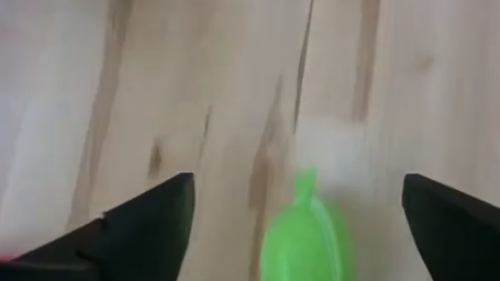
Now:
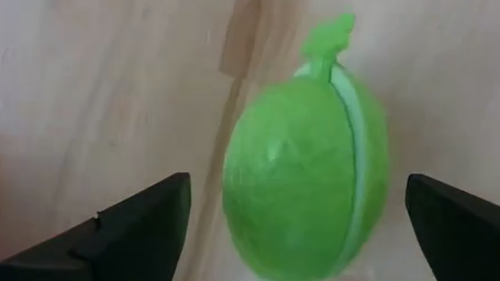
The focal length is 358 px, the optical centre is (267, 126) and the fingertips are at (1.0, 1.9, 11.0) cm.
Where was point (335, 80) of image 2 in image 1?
[313, 205]
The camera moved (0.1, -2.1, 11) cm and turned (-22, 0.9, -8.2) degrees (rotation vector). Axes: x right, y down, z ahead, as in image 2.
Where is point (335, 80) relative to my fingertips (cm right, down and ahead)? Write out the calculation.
In image 1: (313, 205)
Lens distortion: small
With the camera's turn undone = (313, 205) rotated by (22, -0.9, 8.2) degrees = (305, 71)
Shift in x = 305 - 335 = -30 px
Pixels from centre = 305 - 267 = 38 px
Depth = (focal length * move right - pixels from centre * move ahead) / shift = (358 * 0.1 - 38 * 11) / (-30) = (35.8 - 418) / (-30) = -382.2 / (-30) = 12.7 cm
Right of the camera = (x - centre x) * depth / focal length = (335 - 267) * 12.7 / 358 = 2.4 cm
Down from the camera = (y - centre y) * depth / focal length = (80 - 126) * 12.7 / 358 = -1.6 cm
Offset = (right, down, depth) - fingertips = (2.4, -1.6, 12.7) - (1.0, 1.9, 11.0) = (1.4, -3.5, 1.7) cm
Between the fingers? no
